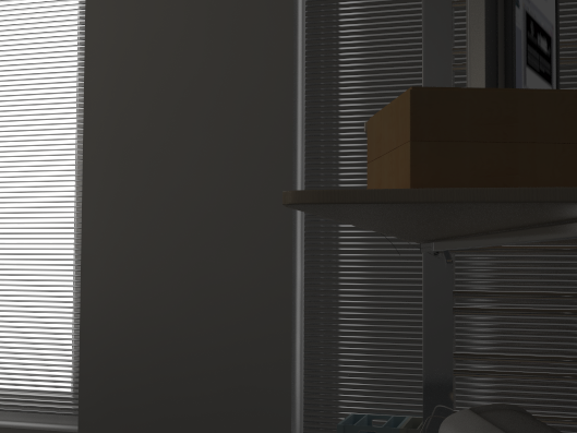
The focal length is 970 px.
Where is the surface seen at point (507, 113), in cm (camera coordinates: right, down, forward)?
(24, -11, 108)

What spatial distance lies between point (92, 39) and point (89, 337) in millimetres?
1104

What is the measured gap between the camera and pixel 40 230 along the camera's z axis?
12.4 feet

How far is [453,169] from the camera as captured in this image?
107 centimetres

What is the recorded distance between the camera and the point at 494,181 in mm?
1072

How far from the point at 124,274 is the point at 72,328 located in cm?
32

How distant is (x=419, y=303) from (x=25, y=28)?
183 centimetres

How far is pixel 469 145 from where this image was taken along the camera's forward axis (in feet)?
3.51

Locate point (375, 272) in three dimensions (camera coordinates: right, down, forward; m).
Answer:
(0.30, 0.19, 3.34)

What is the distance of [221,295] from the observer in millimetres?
3383

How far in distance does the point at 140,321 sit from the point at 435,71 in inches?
61.5

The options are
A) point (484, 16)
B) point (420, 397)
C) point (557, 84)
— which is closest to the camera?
point (484, 16)

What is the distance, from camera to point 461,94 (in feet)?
3.52

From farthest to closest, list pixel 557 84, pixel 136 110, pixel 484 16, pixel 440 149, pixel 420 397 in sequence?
1. pixel 136 110
2. pixel 420 397
3. pixel 557 84
4. pixel 484 16
5. pixel 440 149

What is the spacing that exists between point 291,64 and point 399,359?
1072 mm

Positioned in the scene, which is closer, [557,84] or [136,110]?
[557,84]

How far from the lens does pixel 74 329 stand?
357 cm

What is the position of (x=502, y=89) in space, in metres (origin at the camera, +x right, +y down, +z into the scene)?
(0.23, -0.14, 1.08)

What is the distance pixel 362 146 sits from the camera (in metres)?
3.37

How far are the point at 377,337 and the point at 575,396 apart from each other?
0.65 metres

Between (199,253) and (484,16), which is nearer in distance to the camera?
(484,16)

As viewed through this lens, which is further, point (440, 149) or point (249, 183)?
point (249, 183)

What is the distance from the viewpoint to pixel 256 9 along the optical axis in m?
3.41
